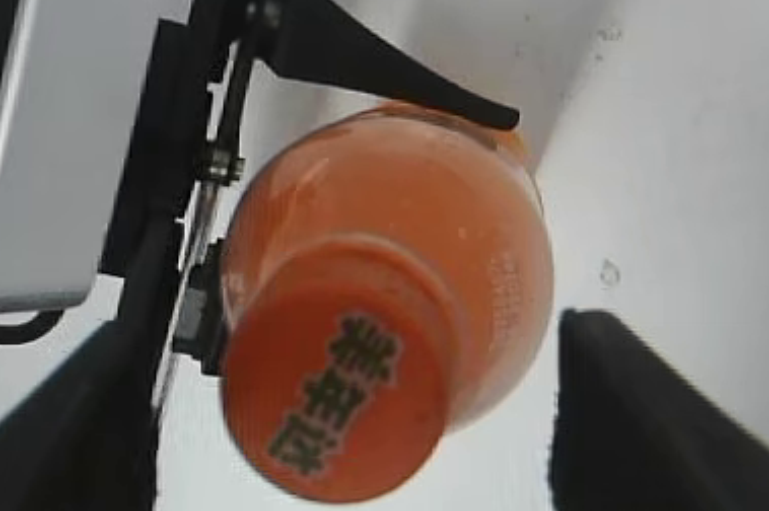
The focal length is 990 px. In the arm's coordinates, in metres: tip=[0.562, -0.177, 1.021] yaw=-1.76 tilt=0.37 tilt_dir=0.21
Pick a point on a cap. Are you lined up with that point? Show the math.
Cap: pixel (333, 396)
Going straight down, the gripper lands at: (357, 391)
Error right in the image ~ -0.003 m
Error up in the image ~ -0.001 m
Image right, in the arm's axes = (cos(yaw), sin(yaw)) = (cos(-1.76), sin(-1.76)) = (-0.188, -0.982)
Image up, in the arm's axes = (-sin(yaw), cos(yaw)) = (0.982, -0.188)
Move = error right * image right + error up * image up = -0.003 * (-0.188, -0.982) + (-0.001) * (0.982, -0.188) = (0.000, 0.003) m
Target = tip + move = (0.562, -0.177) + (0.000, 0.003) = (0.562, -0.174) m
Distance to move = sqrt(0.000**2 + 0.003**2) = 0.003 m
Lined up (within 0.02 m)? 0.003 < 0.02, so yes
